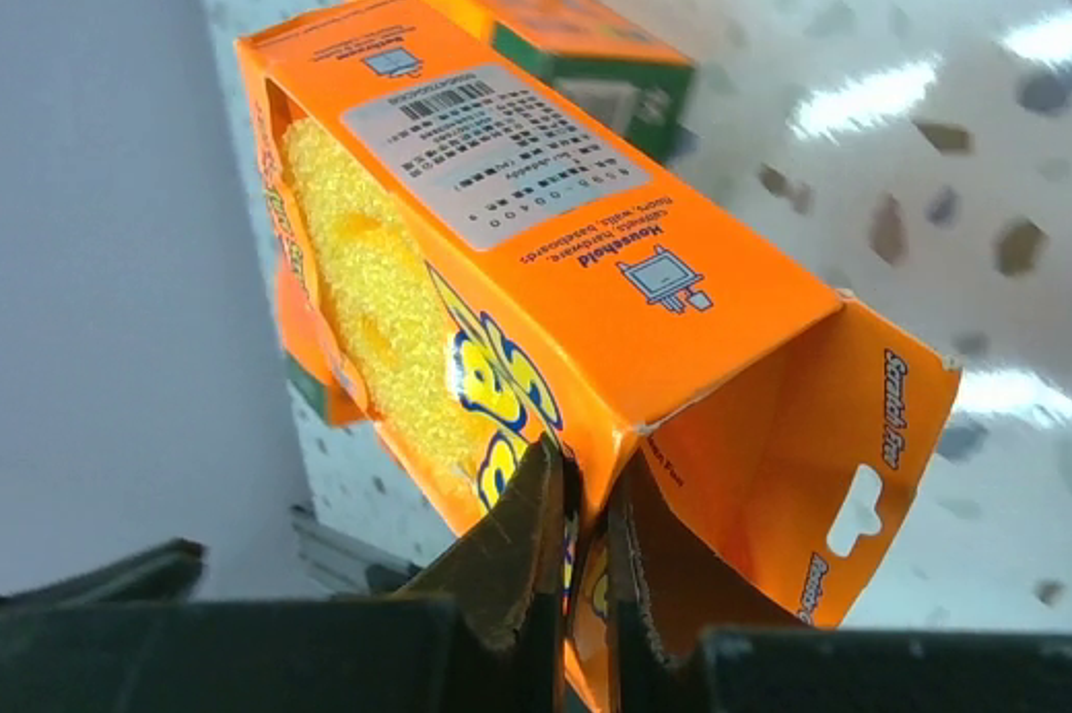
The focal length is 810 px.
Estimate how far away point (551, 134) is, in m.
0.149
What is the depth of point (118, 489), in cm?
70.6
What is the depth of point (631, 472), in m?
0.123
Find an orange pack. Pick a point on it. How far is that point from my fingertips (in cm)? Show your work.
Where the fingertips would meet: at (588, 464), depth ≈ 14.9 cm
Orange pack: at (617, 318), depth ≈ 11.9 cm
Forward = object depth − fingertip depth = 11.9 − 14.9 = -3.0 cm
Right of the fingertips ≈ 0.5 cm
Down from the fingertips ≈ -2.5 cm
Distance = √(forward² + right² + down²) = √((-3.0)² + 0.5² + (-2.5)²) = 3.9 cm
